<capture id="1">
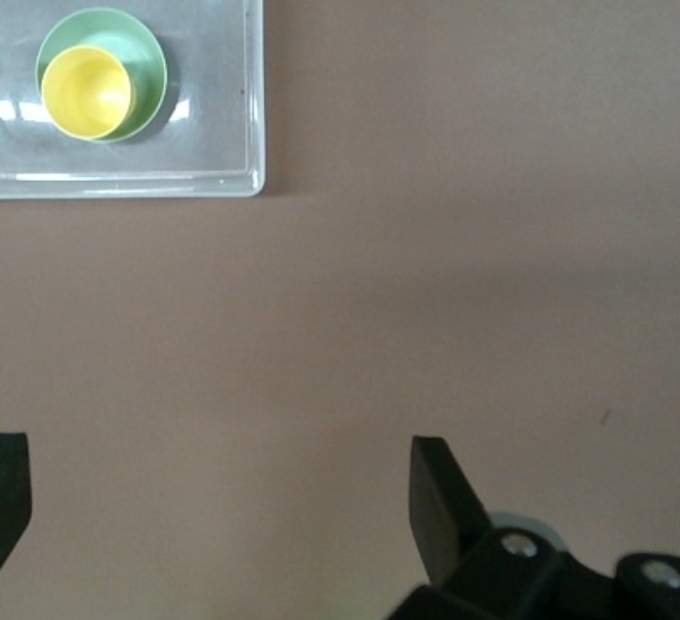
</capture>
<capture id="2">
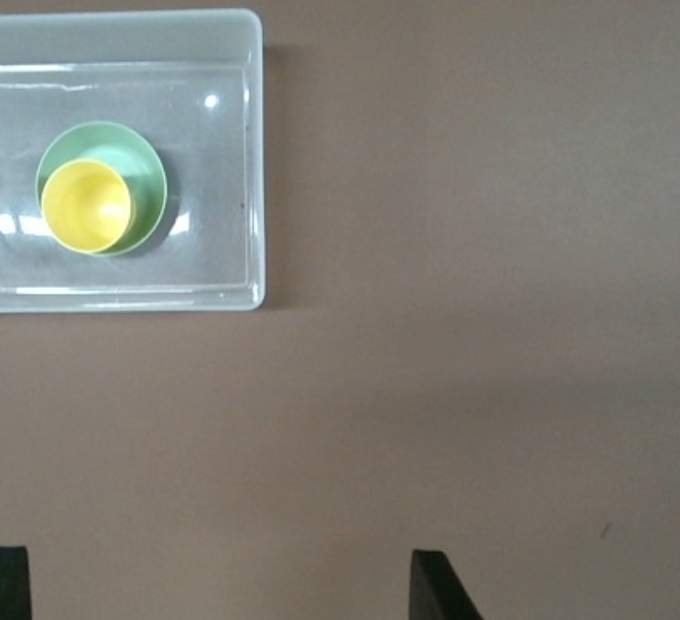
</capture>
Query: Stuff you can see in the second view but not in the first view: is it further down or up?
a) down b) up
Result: b
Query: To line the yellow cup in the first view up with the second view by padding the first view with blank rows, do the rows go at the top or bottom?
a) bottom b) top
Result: b
